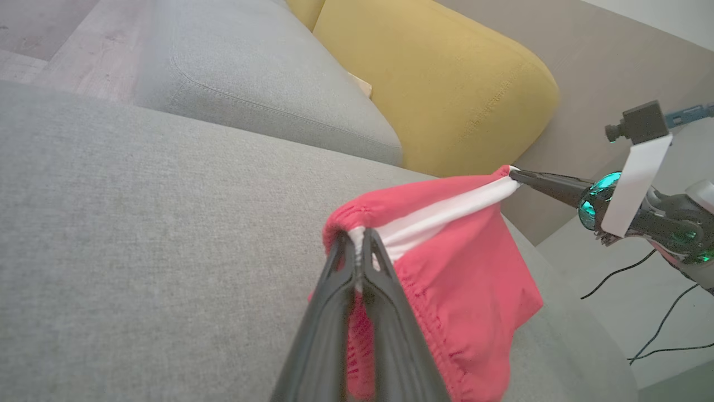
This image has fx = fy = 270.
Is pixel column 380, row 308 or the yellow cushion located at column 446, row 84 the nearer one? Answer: Pixel column 380, row 308 is closer to the camera.
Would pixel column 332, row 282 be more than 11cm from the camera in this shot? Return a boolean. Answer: False
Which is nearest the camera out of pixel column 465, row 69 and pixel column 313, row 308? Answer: Pixel column 313, row 308, by the look of it.
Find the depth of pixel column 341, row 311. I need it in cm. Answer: Somewhere near 7.1cm.
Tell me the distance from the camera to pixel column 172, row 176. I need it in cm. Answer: Its depth is about 19.8cm.
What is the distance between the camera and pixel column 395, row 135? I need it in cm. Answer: Pixel column 395, row 135 sits about 73.9cm away.
